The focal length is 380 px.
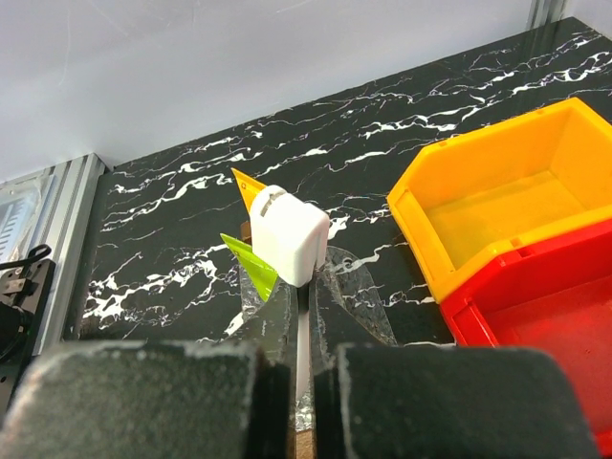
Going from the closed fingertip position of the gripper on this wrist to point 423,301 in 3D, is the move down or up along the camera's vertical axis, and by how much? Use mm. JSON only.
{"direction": "down", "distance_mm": 41}

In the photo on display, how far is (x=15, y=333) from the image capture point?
1.281 feet

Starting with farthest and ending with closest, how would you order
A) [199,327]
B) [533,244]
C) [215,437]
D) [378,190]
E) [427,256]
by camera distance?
[378,190], [199,327], [427,256], [533,244], [215,437]

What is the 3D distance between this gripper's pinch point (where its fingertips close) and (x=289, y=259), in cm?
4.3

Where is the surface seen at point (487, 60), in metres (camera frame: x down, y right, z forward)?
(-0.237, 0.243, 0.509)

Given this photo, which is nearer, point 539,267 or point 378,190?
point 539,267

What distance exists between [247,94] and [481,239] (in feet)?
1.305

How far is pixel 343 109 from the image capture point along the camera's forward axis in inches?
20.41

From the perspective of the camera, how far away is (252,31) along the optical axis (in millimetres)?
502

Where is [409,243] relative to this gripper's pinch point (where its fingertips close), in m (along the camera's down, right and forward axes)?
(-0.011, 0.091, 0.186)

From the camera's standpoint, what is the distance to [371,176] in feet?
1.420

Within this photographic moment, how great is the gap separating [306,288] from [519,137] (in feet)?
0.985

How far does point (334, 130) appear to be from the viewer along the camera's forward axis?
1.629 feet

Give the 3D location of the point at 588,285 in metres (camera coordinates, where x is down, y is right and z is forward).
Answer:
(0.042, 0.228, 0.303)

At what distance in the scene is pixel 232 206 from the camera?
0.457 metres

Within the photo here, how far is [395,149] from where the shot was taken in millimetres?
449

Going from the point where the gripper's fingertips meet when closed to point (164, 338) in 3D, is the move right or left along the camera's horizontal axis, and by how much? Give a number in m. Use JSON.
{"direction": "left", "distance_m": 0.142}

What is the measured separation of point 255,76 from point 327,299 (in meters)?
0.512

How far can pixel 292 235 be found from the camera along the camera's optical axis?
0.337ft

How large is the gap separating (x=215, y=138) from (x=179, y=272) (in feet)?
0.741

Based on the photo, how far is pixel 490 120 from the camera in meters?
0.441

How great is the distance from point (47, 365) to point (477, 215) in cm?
38.4

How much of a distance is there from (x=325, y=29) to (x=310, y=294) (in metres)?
0.500

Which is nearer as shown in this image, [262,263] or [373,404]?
[373,404]

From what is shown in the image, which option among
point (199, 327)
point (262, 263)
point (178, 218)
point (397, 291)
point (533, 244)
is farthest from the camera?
point (178, 218)

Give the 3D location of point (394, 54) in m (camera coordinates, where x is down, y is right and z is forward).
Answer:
(-0.267, 0.127, 0.557)

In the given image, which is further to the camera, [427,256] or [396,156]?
[396,156]
